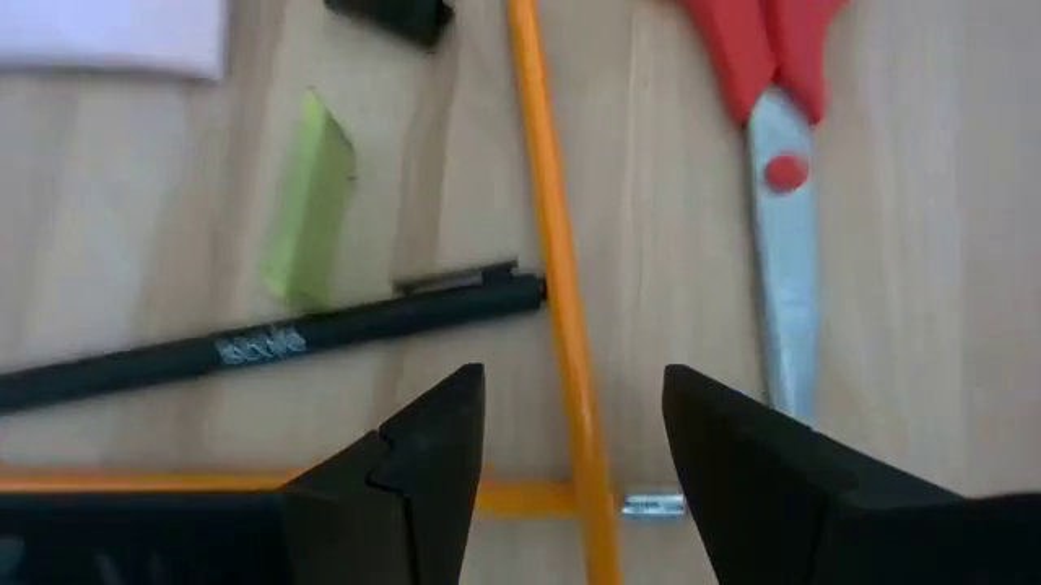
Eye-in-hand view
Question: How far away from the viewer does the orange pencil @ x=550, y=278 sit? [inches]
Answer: 5.0 in from the camera.

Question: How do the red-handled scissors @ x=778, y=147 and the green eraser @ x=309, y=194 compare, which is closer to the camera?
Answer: The green eraser is closer to the camera.

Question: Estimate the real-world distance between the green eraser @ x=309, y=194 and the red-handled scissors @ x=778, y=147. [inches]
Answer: Best guess: 4.6 in.

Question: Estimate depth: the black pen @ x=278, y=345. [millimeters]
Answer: Somewhere near 119 mm.

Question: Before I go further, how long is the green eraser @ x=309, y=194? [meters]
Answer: It measures roughly 0.045 m.

